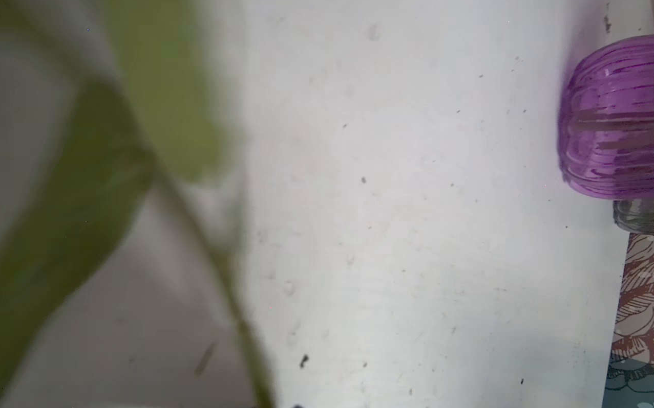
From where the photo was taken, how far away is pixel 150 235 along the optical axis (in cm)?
6.9

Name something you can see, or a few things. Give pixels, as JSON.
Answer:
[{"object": "blurred leaf", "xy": [51, 267]}]

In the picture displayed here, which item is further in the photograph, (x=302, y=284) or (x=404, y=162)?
(x=404, y=162)

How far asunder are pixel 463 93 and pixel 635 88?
161 mm

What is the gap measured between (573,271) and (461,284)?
23.3 cm

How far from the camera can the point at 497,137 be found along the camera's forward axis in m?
0.20

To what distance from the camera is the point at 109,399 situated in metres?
0.06

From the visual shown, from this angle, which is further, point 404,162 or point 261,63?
point 404,162

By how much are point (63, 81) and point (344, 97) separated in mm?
74

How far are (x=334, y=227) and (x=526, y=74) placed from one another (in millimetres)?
178

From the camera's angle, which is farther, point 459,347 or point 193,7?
point 459,347

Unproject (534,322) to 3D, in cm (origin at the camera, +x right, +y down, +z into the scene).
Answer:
(15.0, 8.3, 27.7)

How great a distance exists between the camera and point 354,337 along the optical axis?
0.398 ft

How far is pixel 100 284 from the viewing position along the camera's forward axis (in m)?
0.06

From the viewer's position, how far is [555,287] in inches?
12.25

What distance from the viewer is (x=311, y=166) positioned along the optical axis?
0.332 feet

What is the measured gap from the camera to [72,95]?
0.06m

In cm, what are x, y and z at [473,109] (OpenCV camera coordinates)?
(6.6, -4.0, 17.5)
